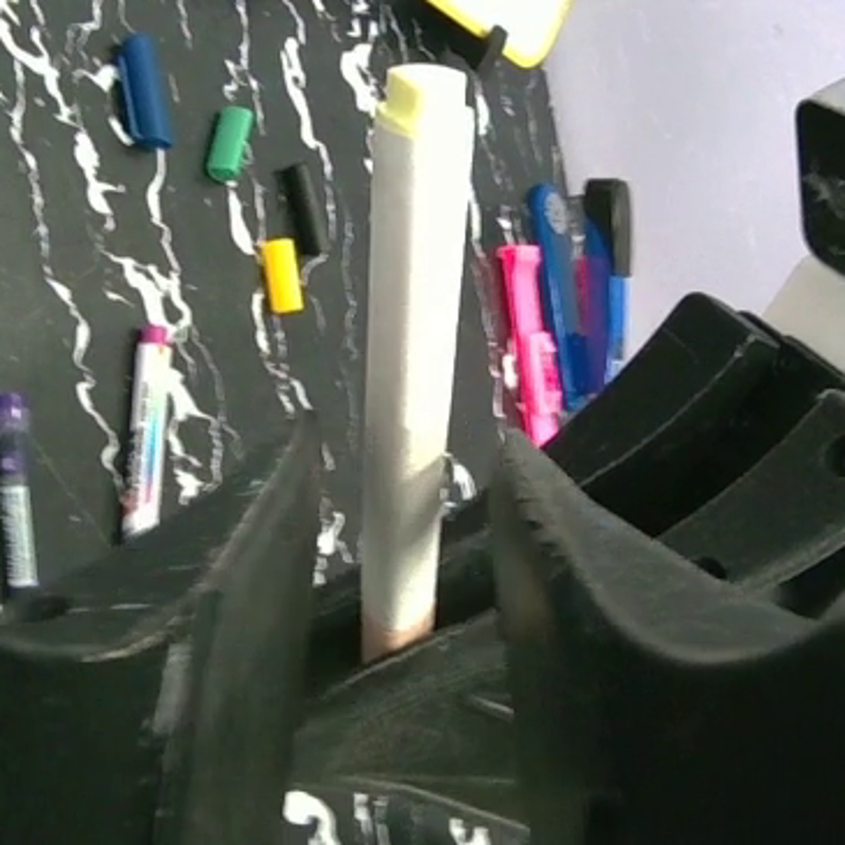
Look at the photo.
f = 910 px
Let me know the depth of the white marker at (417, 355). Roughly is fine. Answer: Roughly 13 centimeters.
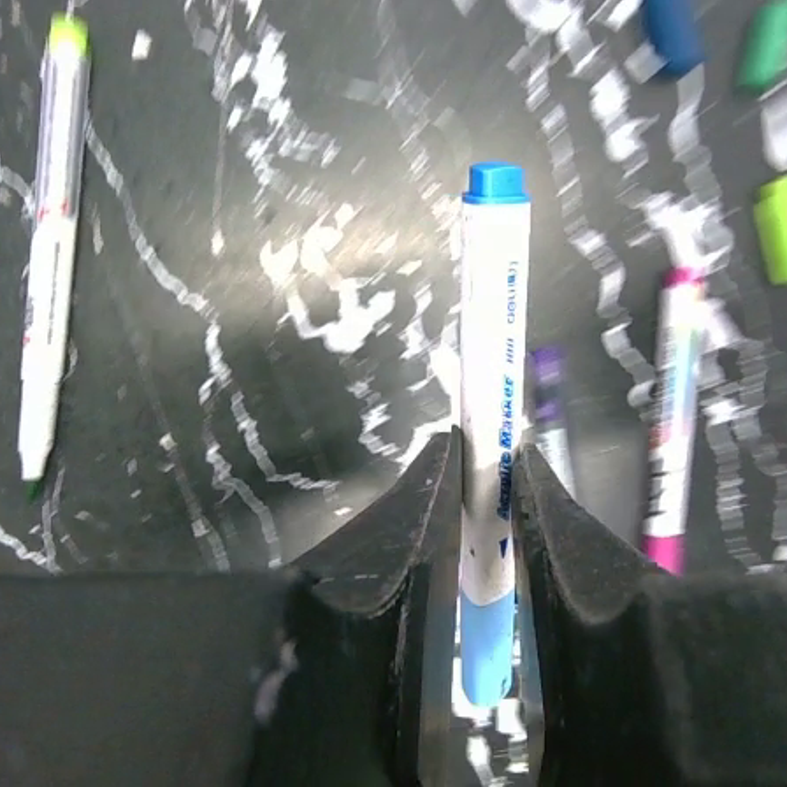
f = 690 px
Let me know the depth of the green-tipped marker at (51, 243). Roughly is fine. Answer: Roughly 19 centimeters.
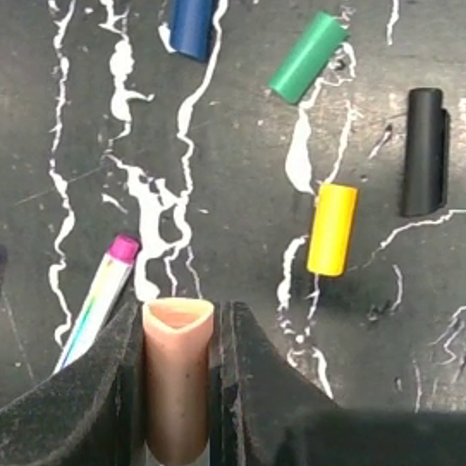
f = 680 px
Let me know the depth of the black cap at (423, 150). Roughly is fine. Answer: Roughly 22 centimeters.
